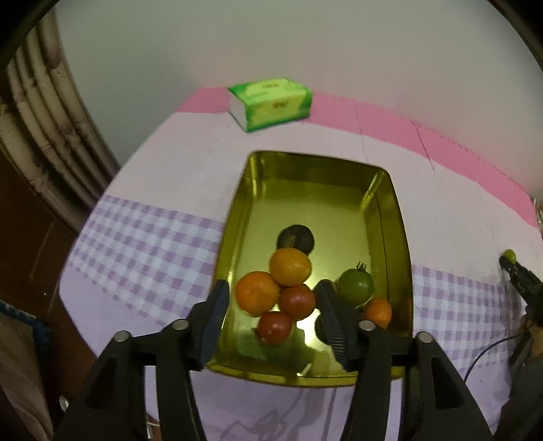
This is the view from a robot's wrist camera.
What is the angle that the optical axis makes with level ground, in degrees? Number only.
58
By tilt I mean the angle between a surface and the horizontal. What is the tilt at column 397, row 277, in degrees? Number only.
90
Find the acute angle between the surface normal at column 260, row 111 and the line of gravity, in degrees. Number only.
90
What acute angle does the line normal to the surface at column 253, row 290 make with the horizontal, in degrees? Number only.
79
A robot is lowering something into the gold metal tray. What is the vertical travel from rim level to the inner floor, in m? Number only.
0.042
